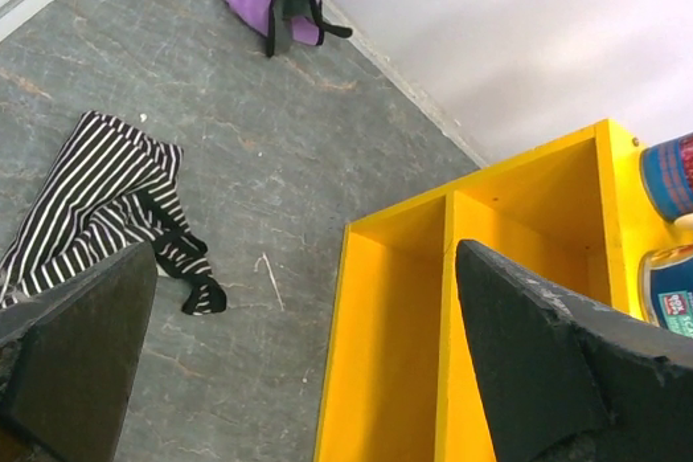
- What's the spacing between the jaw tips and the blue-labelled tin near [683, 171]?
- 0.360 meters
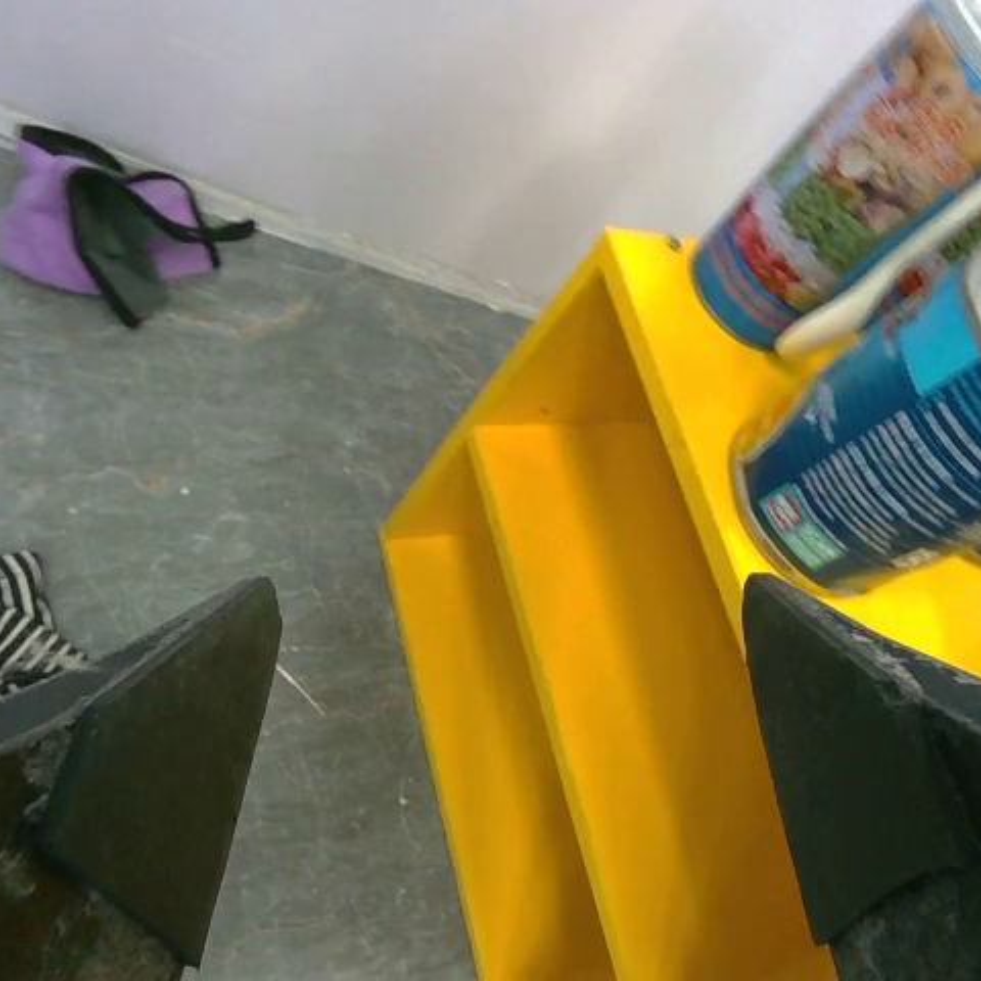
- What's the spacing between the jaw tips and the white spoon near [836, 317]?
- 0.238 meters
